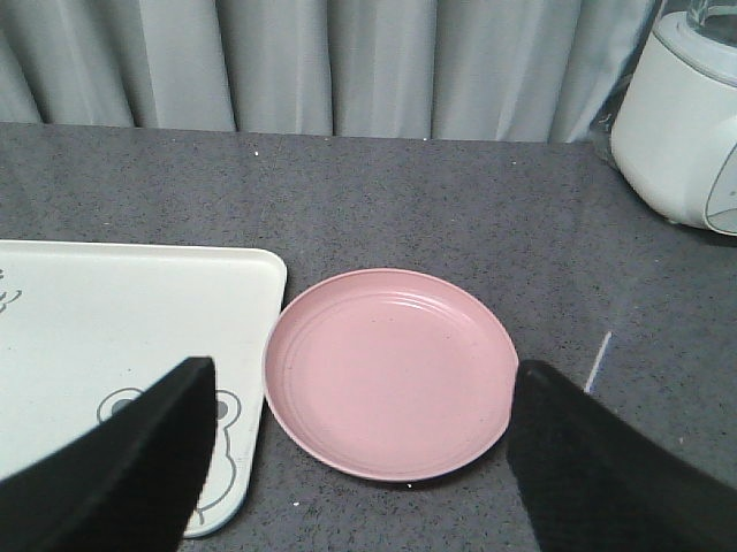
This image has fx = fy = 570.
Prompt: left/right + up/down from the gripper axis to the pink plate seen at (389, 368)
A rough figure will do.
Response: Right 2 cm, then down 18 cm.

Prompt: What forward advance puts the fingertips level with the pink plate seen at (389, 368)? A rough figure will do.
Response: 30 cm.

